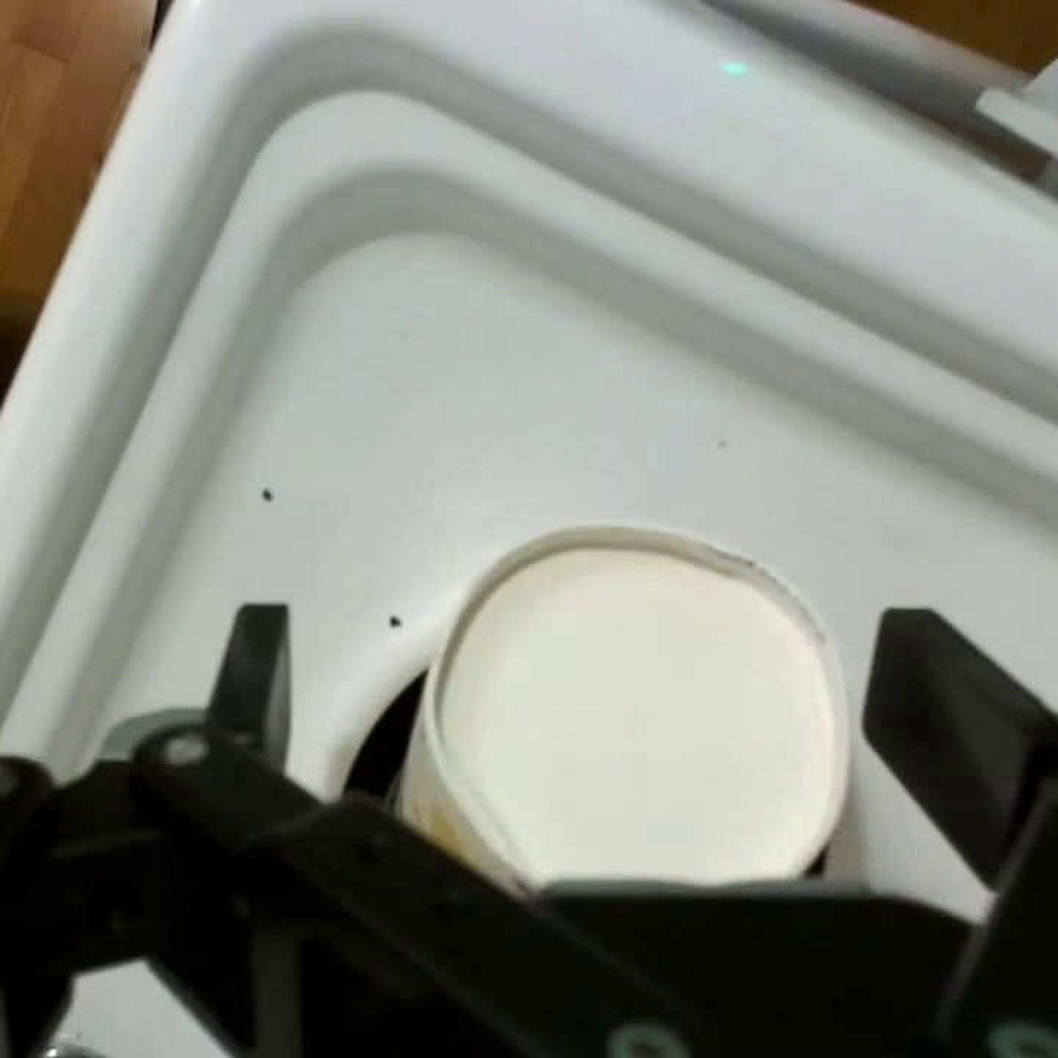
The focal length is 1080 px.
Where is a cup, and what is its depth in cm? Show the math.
Location: (635, 720)
Endpoints: (420, 706), (847, 706)
Size in pixels = 847 - 420 = 427 px
Physical size: about 6.0 cm
Distance from the camera = focal length * physical size / size in pixels = 1080 * 6.0 / 427 = 15.2 cm
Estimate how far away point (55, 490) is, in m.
0.184
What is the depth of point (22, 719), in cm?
19.8
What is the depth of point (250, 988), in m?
0.100
